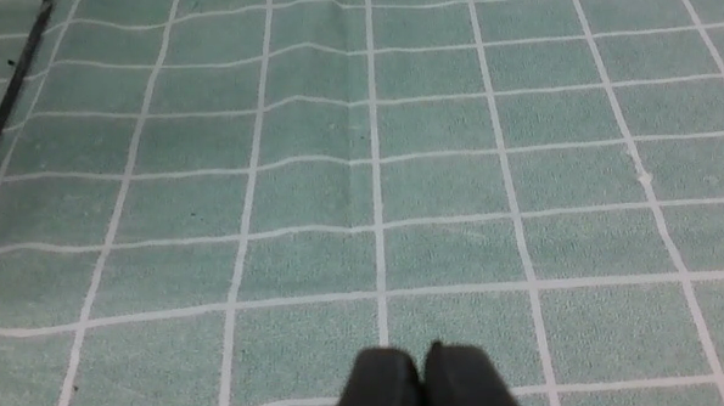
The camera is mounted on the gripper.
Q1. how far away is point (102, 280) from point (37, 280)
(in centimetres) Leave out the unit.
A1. 2.3

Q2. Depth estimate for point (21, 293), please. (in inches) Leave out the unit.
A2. 15.0

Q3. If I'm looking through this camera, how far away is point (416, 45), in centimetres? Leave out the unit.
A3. 48.6

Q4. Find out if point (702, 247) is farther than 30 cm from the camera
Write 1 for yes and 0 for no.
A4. 1

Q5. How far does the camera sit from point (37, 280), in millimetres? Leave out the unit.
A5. 385

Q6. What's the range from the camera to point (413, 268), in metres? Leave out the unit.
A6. 0.373

